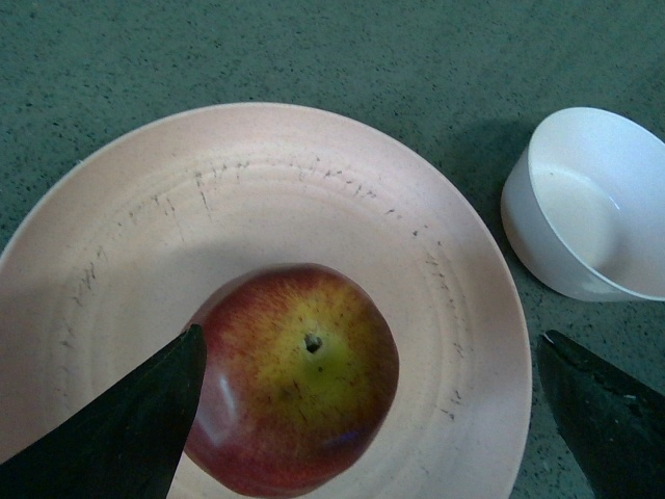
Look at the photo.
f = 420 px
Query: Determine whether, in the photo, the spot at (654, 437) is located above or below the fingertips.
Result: below
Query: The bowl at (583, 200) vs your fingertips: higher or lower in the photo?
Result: higher
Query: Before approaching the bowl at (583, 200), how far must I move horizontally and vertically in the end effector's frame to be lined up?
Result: right: 15.9 cm, down: 3.6 cm
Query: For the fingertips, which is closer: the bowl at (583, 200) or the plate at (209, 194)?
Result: plate
